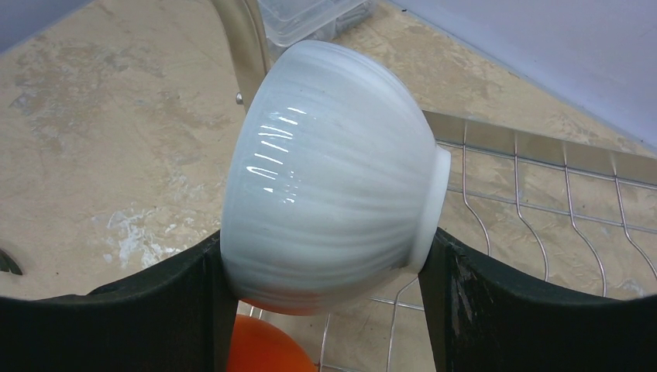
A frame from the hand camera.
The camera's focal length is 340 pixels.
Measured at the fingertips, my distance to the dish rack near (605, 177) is 29.2 cm.
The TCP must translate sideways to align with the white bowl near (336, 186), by 0.2 cm right.
